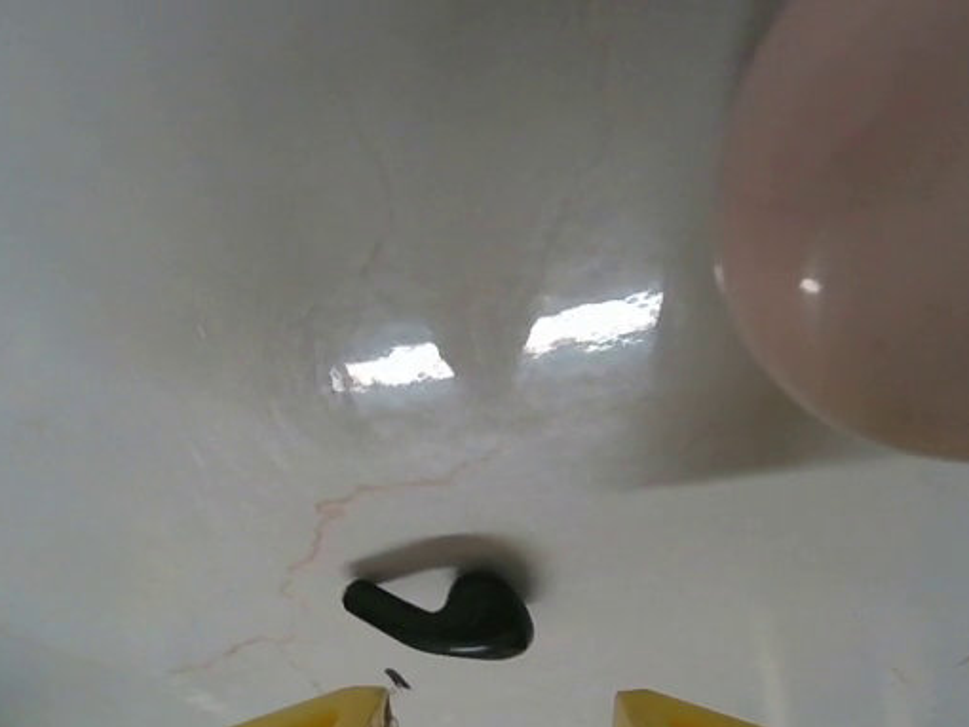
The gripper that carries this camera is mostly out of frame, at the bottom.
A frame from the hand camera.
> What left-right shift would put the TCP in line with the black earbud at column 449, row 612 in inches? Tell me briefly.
About 0.3 in left.
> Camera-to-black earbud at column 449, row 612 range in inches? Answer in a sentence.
The black earbud at column 449, row 612 sits about 4.6 in away.
